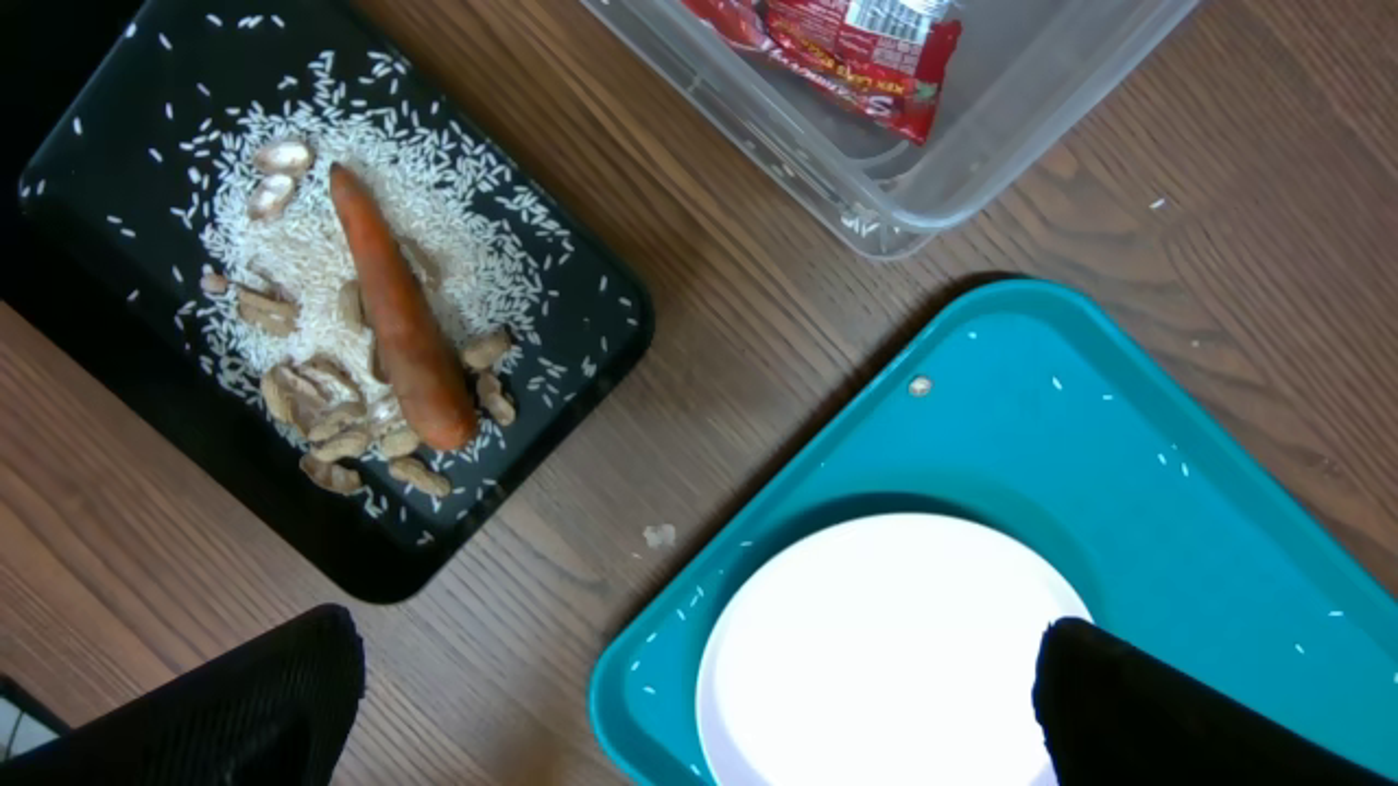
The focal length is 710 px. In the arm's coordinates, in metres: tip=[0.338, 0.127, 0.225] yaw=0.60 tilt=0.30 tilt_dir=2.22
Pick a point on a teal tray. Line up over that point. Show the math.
Teal tray: at (1056, 446)
Spot straight below the gripper: (708, 391)
Gap right in the picture ~ 0.156 m
Gap up in the picture ~ -0.021 m
Picture right, in the arm's axes = (cos(yaw), sin(yaw)) = (cos(0.60), sin(0.60)) = (0.825, 0.565)
Picture up, in the arm's axes = (-sin(yaw), cos(yaw)) = (-0.565, 0.825)
Move = gap right * picture right + gap up * picture up = 0.156 * (0.825, 0.565) + (-0.021) * (-0.565, 0.825) = (0.141, 0.071) m
Goal = tip + move = (0.338, 0.127) + (0.141, 0.071) = (0.479, 0.198) m
Distance to move = sqrt(0.141**2 + 0.071**2) = 0.158 m
Lined up before the move (within 0.02 m)? 0.158 >= 0.02, so no
